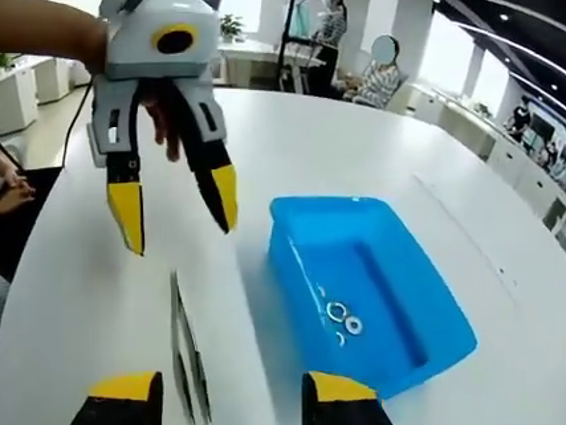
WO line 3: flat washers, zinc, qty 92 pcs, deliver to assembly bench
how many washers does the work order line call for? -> 92 pcs
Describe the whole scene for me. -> A blue plastic bin with a few small metal rings in it sits on a white table, next to a pair of metal tweezers. A hand is holding a white and grey gripper with yellow-tipped black fingers over the table, and two more yellow-tipped fingers show at the bottom edge. Behind it is an office with people, desks and plants.
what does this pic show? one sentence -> A hand-held gripper with yellow-tipped fingers is over a white table with metal tweezers and a blue bin holding small metal rings.
Point 407,66: more than 9m from the lens or not? -> No.
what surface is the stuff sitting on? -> a white tabletop
